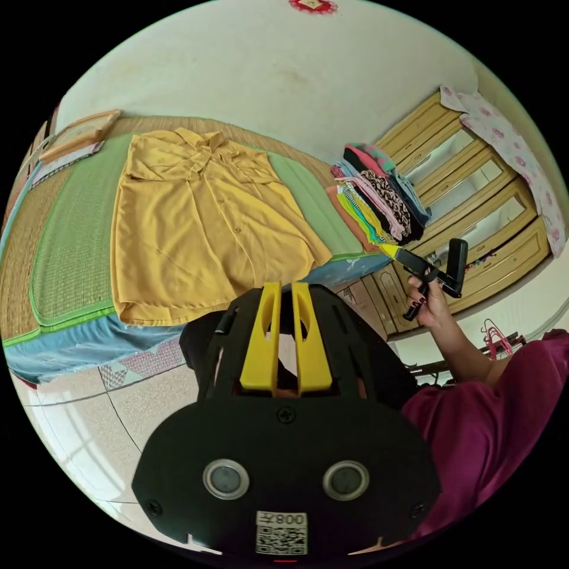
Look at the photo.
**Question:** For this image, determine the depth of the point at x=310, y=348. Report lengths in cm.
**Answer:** 7.5 cm.

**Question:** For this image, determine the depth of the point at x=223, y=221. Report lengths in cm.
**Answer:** 38.2 cm.

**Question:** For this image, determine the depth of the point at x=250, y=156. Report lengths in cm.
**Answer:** 58.8 cm.

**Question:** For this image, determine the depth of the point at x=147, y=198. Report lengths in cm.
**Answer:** 29.0 cm.

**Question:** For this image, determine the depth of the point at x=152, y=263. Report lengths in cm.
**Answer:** 25.2 cm.

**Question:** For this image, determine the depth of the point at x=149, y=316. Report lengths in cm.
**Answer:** 23.4 cm.

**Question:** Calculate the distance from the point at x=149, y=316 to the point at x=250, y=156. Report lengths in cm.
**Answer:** 72.7 cm.

